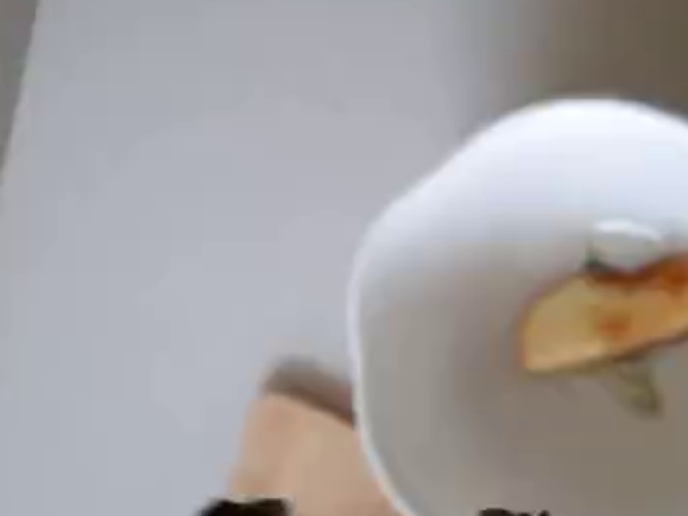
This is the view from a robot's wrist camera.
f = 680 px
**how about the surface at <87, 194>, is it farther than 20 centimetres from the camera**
Yes.

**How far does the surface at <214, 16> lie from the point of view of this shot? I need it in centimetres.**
29.5 centimetres.

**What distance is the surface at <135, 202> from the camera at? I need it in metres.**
0.323 metres.

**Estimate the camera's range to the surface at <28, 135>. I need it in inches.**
13.9 inches.

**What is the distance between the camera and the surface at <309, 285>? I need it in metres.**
0.283 metres.

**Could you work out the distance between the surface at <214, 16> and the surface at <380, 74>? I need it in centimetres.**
8.5 centimetres.

